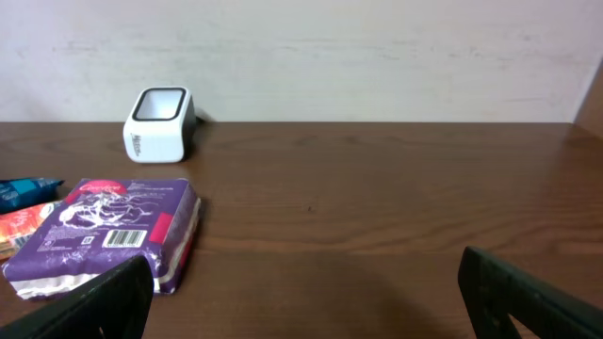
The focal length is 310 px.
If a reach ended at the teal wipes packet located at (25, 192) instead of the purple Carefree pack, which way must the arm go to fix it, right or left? right
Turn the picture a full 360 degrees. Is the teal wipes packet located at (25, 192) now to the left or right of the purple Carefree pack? left
